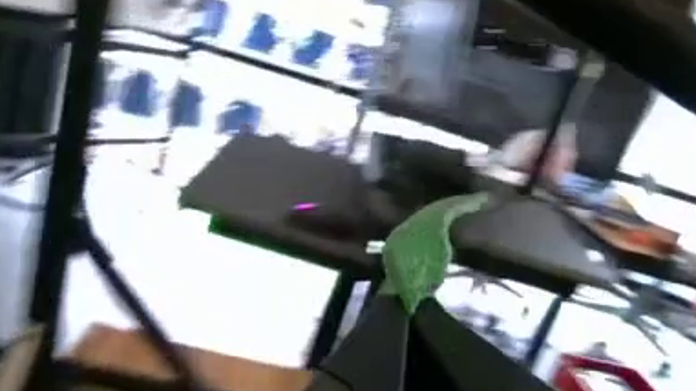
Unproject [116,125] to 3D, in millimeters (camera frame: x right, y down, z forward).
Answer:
(-1259, -380, 3239)

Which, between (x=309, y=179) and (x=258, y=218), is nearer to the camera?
(x=258, y=218)

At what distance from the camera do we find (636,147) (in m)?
3.57

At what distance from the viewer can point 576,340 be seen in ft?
10.07

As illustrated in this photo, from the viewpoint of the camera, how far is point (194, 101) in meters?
3.41

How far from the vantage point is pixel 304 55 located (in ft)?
10.86

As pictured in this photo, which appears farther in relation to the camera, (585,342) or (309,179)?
(585,342)

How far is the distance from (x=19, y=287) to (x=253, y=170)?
1333 millimetres

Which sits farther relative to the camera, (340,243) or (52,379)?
(340,243)

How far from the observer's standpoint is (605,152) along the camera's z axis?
3547mm

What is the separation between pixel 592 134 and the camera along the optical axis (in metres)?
3.52

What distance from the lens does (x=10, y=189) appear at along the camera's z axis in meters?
2.73

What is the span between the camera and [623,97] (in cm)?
345.0

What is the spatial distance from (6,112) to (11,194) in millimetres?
378

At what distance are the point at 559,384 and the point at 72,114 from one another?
2472mm

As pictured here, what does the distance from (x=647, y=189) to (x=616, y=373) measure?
1430mm

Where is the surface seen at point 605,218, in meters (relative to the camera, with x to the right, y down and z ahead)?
(1.004, 0.090, 2.287)

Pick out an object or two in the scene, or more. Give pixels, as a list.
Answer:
- strip (424, 245)
